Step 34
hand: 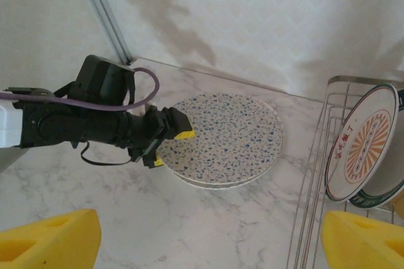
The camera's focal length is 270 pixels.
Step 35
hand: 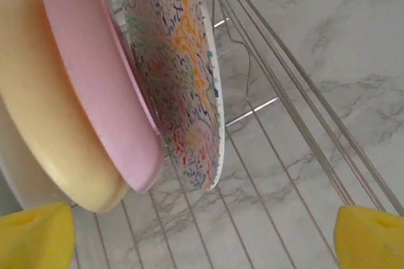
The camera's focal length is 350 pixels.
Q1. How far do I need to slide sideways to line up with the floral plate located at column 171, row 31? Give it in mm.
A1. left: 23

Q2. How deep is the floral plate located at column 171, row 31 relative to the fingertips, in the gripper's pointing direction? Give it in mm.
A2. 160

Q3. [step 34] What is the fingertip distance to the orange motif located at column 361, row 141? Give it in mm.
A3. 379

